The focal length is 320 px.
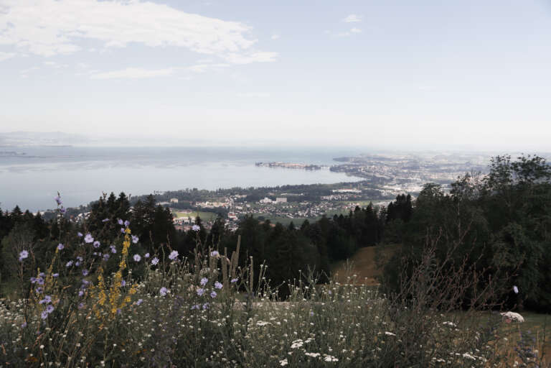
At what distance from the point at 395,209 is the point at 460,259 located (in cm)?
2907

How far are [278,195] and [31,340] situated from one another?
6656 centimetres

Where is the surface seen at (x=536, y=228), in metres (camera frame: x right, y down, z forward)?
(10.43, 1.77, 12.81)

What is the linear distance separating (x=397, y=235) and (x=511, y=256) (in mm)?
7794

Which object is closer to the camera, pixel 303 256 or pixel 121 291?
pixel 121 291

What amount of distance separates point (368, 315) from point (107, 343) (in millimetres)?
2357

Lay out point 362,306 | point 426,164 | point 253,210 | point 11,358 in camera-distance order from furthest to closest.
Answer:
point 426,164
point 253,210
point 362,306
point 11,358

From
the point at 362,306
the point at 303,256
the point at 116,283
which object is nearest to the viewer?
the point at 116,283

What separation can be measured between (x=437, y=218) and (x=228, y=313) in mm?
13708

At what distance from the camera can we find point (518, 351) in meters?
2.55

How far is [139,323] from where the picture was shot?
3072 mm

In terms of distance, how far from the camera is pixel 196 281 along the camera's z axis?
3.20m

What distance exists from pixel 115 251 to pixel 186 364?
3.85ft

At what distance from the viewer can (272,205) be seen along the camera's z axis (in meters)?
60.3

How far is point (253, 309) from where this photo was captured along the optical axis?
11.1ft

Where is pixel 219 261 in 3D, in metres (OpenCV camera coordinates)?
(-0.90, 1.24, 5.11)

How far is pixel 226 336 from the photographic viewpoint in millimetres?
2898

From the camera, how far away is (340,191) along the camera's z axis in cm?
7512

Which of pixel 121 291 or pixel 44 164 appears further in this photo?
pixel 44 164

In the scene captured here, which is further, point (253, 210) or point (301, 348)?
point (253, 210)

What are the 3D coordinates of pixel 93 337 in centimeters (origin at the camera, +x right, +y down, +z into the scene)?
(-144, 121, 253)

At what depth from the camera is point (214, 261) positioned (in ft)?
10.9

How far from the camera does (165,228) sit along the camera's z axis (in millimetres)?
24062
